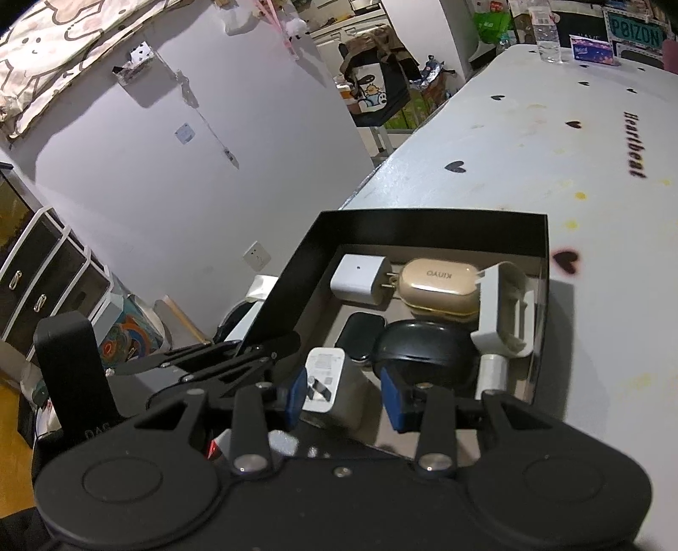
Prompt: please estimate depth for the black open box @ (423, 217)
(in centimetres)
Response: approx. 23.6 centimetres

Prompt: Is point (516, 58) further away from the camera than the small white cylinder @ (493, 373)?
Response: yes

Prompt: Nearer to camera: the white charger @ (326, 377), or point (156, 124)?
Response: the white charger @ (326, 377)

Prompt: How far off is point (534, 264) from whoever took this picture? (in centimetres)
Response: approx. 21.7 centimetres

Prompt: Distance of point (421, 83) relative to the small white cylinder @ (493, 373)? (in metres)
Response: approx. 2.053 metres

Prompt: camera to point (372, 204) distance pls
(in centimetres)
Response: approx. 37.7 centimetres

